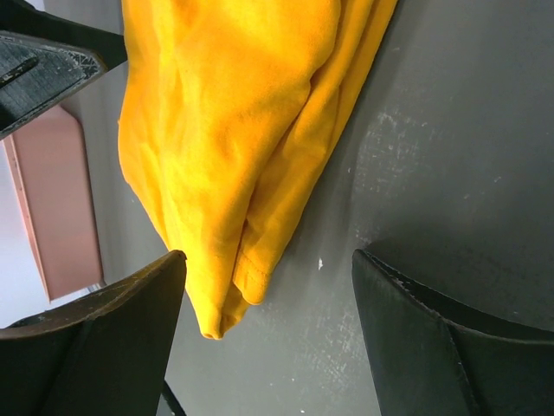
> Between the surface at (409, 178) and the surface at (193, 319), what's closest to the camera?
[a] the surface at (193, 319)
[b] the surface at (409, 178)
[b]
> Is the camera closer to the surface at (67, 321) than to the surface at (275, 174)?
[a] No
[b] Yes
[b]
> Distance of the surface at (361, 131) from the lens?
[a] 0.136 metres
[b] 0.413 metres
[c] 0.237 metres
[a]
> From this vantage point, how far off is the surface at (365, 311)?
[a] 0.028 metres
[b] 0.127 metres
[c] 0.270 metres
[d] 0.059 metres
[b]
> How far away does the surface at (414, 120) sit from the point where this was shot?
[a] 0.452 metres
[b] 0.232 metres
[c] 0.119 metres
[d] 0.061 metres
[c]
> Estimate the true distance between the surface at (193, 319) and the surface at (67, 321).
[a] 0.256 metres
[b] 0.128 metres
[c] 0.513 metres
[a]
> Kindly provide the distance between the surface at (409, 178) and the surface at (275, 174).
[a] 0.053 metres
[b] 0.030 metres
[a]
